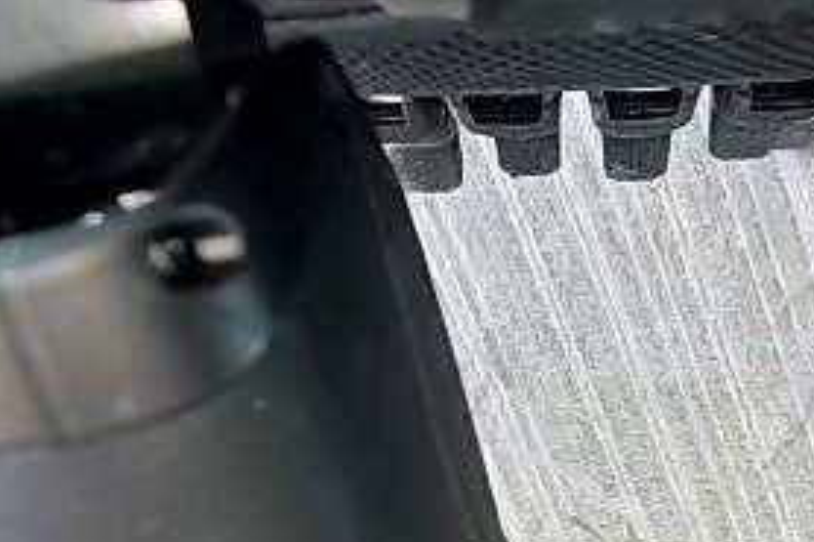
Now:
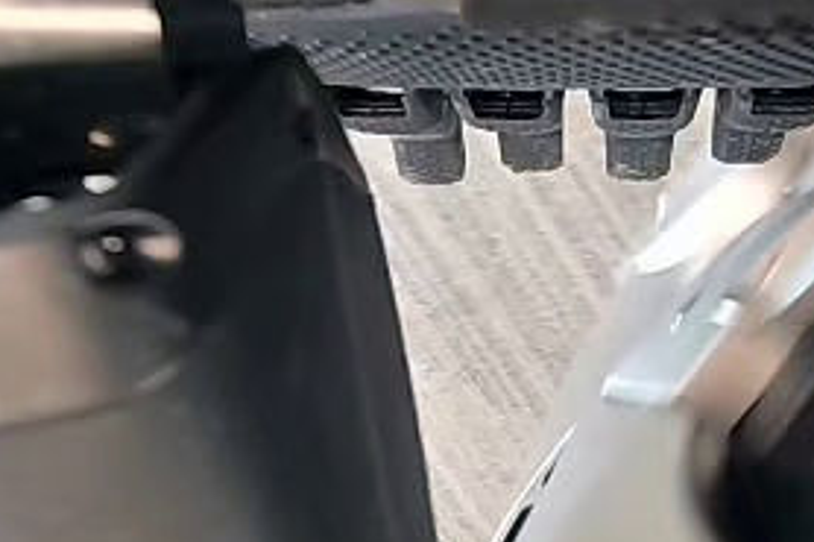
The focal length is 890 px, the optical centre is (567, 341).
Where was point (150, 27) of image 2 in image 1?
moved
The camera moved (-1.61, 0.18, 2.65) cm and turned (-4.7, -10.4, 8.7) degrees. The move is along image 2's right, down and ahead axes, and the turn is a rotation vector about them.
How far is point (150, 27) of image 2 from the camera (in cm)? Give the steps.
Same point in image 1: it moved, so can't triangulate
Estimated depth ≈ 5.3 cm
